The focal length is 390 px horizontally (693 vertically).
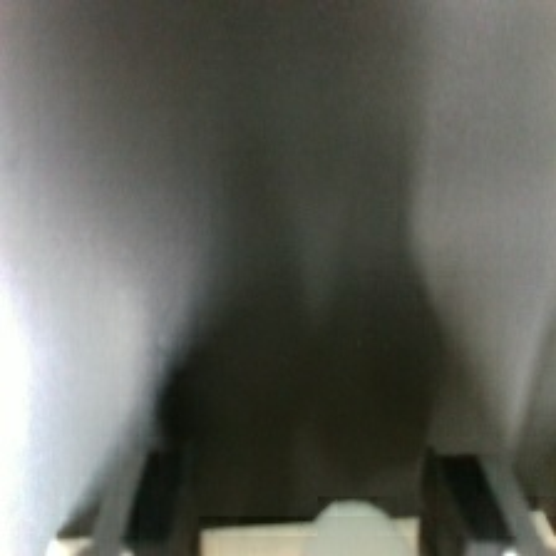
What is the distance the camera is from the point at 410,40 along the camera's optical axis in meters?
0.066

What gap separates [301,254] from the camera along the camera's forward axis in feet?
0.248

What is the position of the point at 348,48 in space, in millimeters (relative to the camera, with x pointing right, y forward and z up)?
(11, 65, 21)

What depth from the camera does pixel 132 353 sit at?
78 mm

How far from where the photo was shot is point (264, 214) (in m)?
0.072

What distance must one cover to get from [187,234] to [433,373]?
55 millimetres

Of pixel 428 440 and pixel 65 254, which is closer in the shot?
pixel 65 254

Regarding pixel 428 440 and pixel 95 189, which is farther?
pixel 428 440

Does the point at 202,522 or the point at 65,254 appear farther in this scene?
the point at 202,522

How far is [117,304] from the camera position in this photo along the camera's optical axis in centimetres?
7.5

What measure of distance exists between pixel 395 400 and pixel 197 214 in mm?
49

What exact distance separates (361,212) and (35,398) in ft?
0.221

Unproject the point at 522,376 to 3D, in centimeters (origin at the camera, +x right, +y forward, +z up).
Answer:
(5.5, 9.0, -1.3)

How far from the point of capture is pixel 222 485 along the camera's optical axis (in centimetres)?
9.0

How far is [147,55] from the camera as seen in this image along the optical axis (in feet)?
0.206

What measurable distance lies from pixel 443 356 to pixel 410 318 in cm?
1.0

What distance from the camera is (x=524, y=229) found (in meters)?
0.079

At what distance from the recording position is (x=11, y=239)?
0.069m

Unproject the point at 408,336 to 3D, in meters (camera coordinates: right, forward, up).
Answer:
(0.027, 0.083, -0.008)

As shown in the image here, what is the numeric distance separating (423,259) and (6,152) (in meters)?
0.076

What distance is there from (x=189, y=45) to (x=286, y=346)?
0.123 feet
